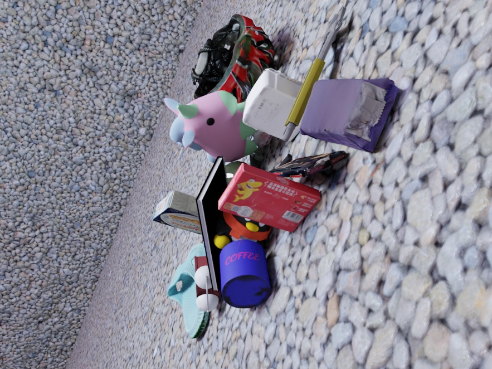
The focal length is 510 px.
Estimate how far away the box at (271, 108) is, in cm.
94.4
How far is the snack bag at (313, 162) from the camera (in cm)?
79.2
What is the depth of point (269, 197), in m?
0.77
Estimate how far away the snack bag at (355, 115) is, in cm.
74.1
